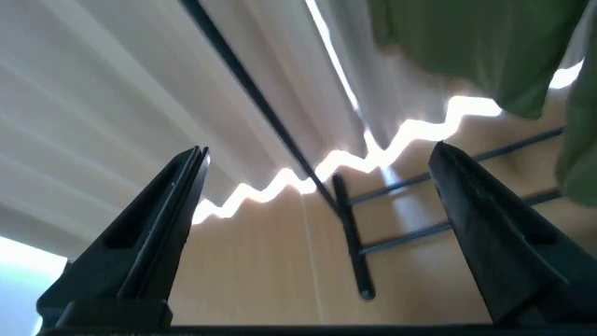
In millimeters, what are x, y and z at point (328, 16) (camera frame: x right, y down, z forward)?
(74, -318, 645)

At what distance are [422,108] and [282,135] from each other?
1.757 feet

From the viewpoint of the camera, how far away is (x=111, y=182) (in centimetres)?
103.9

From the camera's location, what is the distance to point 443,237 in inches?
31.00

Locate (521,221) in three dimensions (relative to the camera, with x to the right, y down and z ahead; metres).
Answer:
(0.082, 0.020, 0.108)

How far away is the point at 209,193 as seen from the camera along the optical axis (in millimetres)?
1145

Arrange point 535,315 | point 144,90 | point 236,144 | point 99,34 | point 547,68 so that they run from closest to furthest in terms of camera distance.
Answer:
point 535,315 < point 547,68 < point 99,34 < point 144,90 < point 236,144

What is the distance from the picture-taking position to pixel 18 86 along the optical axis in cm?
72.6

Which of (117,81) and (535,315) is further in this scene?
(117,81)

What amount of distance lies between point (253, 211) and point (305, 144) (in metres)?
0.33

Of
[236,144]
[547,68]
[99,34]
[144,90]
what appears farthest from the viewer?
[236,144]

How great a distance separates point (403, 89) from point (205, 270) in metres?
0.88

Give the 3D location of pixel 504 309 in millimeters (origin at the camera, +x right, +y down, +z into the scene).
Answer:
(72, 49, 103)

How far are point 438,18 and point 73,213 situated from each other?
4.169ft

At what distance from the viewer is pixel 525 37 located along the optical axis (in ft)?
1.22

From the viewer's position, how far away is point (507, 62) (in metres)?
0.42

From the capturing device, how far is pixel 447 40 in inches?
19.77

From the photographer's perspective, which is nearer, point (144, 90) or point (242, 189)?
point (144, 90)

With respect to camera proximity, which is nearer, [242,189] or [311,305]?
[311,305]

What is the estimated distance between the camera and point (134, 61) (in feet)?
2.24

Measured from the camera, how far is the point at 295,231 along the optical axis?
3.296 ft

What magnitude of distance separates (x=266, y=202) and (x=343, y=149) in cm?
33.9

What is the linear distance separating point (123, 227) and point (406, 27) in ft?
2.01
